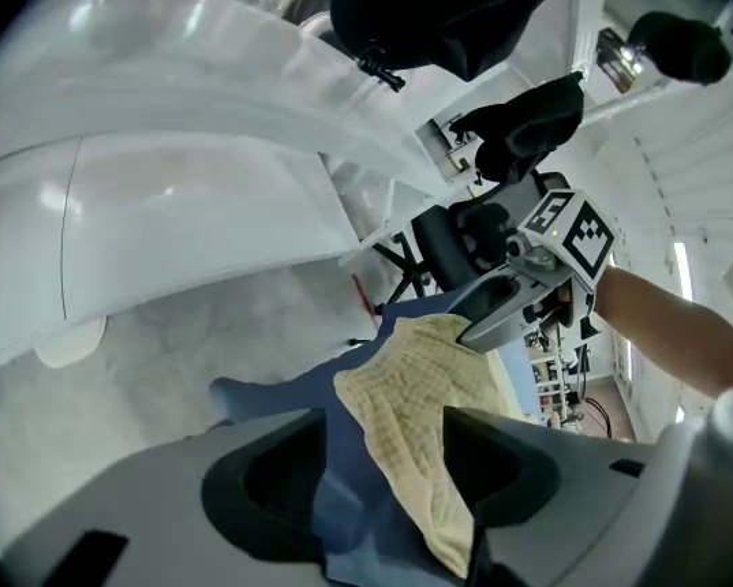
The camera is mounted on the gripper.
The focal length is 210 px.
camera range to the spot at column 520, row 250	18.2 cm
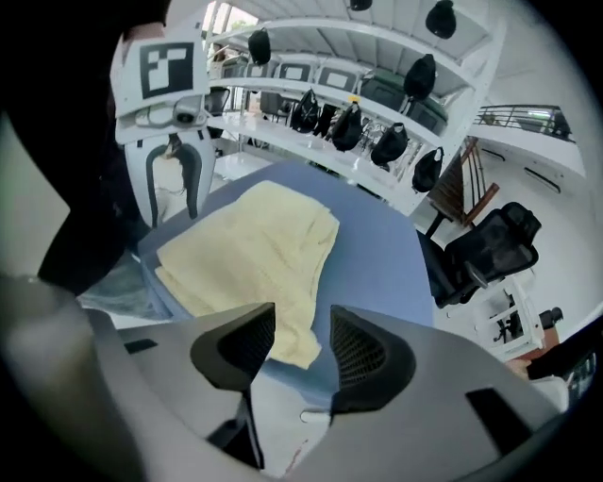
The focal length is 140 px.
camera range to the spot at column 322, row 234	30.0 cm
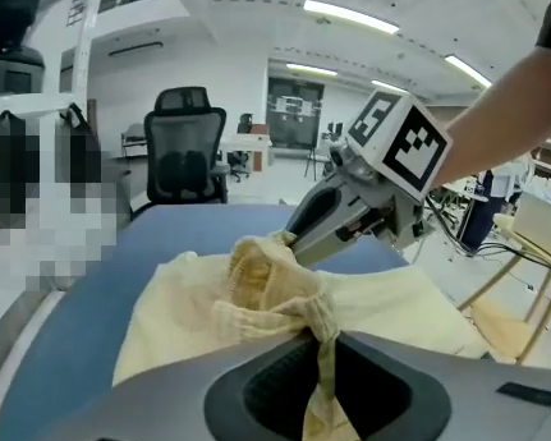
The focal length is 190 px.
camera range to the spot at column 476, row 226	122.9 cm
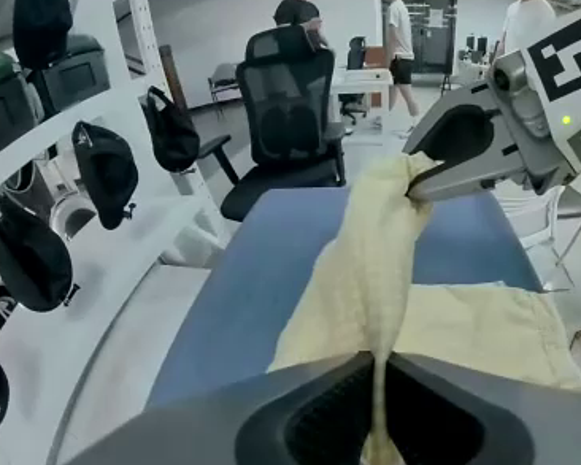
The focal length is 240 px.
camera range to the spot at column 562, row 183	10.1 cm
